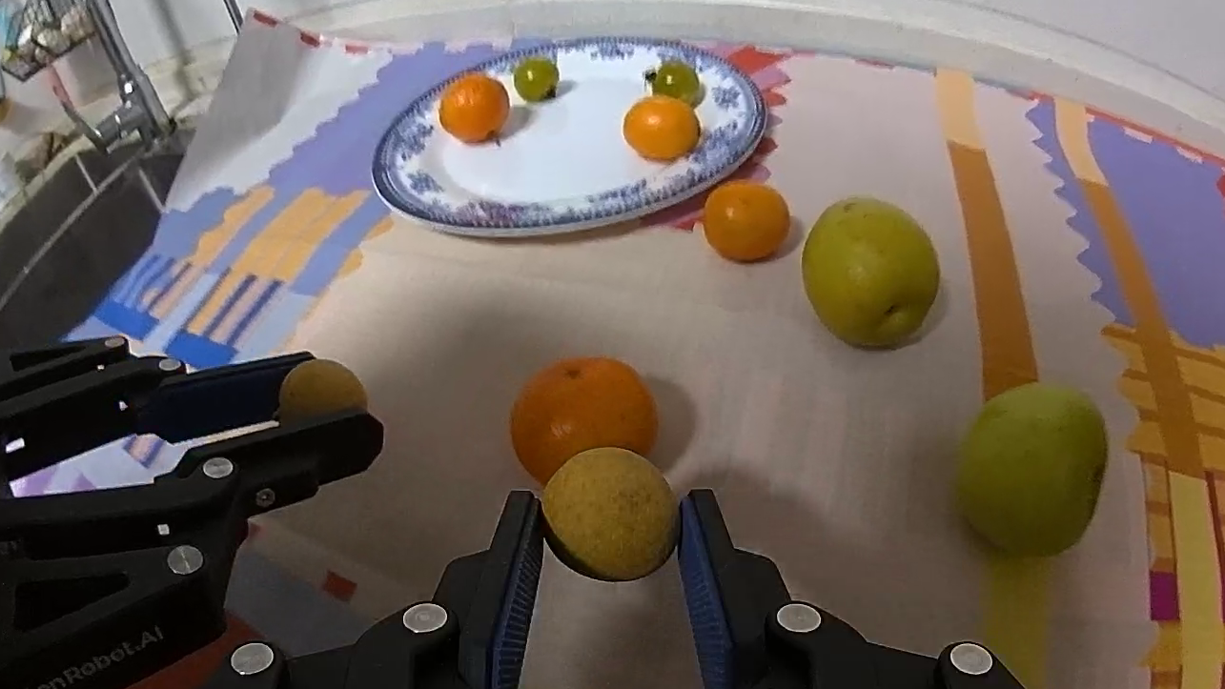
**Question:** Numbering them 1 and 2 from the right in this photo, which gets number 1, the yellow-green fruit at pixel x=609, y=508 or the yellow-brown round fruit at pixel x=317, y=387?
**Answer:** the yellow-green fruit

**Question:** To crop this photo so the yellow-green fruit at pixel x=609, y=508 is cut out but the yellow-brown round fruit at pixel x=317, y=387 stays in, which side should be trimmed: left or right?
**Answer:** right

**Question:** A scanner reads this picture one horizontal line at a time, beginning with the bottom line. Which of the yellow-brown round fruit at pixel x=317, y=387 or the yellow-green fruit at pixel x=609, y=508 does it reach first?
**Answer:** the yellow-green fruit

